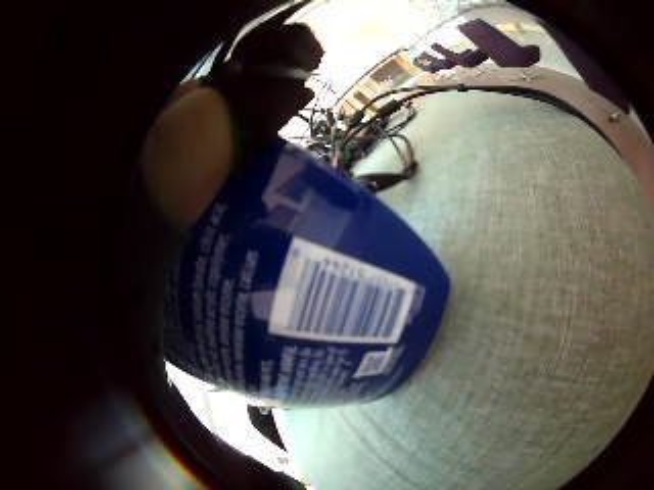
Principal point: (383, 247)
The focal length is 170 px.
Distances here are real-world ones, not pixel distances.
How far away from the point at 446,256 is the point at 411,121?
0.22 metres

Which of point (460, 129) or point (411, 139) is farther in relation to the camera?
point (411, 139)

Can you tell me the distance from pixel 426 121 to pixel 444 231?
16.8 centimetres

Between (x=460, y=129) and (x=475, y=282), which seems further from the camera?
(x=460, y=129)

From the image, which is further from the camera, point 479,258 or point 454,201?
point 454,201

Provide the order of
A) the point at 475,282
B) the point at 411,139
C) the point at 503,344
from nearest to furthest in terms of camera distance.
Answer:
the point at 503,344, the point at 475,282, the point at 411,139

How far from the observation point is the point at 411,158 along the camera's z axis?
147 millimetres

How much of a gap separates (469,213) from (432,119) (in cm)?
15.7

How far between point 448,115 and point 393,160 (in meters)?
0.08

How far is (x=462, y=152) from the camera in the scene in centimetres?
10.0

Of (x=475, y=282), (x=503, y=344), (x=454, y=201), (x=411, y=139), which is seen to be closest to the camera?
(x=503, y=344)

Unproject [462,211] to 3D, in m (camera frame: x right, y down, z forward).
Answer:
(0.043, -0.020, 0.084)

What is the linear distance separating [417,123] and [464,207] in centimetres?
17.4

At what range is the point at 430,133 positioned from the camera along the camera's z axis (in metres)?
0.15

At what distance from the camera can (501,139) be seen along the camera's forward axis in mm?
75

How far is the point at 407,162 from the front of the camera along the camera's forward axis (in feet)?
0.48

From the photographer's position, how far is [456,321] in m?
0.06

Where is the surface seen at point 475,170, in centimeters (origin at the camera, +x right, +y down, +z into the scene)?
(5.6, -4.7, 8.6)

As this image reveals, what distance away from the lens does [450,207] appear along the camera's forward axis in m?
0.09

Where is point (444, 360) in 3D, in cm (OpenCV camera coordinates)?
(2.6, 4.8, 5.7)

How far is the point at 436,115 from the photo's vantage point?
0.15 meters

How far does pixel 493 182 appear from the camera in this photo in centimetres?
7.3
